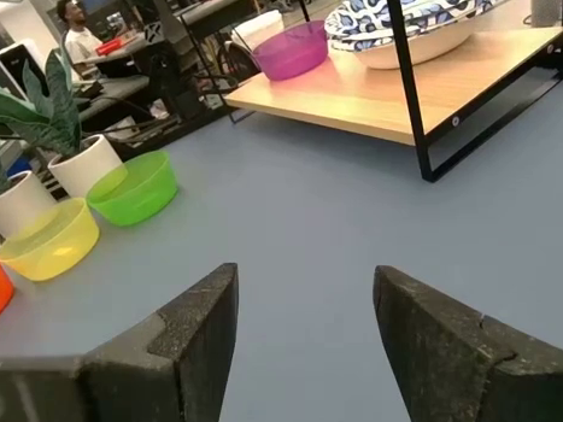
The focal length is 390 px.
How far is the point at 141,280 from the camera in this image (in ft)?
1.23

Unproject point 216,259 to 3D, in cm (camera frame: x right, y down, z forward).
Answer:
(-6.0, 4.5, 35.6)

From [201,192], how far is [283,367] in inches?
11.46

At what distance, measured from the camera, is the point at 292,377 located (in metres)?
0.23

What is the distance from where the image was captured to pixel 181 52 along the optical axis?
654 millimetres

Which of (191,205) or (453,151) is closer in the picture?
(453,151)

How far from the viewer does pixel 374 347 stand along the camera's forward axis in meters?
0.23

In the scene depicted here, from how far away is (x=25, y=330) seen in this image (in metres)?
0.38

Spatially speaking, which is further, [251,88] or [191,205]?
[251,88]

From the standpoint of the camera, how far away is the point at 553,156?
303 millimetres

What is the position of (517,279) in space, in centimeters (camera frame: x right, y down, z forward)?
(13.8, 4.0, 23.1)

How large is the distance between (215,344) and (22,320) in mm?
417

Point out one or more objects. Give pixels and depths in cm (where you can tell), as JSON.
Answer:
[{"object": "white pot", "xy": [13, 188], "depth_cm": 55.1}, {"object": "light-wood shelf", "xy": [399, 110]}]

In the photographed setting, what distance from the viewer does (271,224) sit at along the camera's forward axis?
1.209 ft

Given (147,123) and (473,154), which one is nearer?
(473,154)

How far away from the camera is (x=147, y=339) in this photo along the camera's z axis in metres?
0.07

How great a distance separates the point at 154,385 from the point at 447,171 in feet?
1.08

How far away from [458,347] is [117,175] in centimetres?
55.3
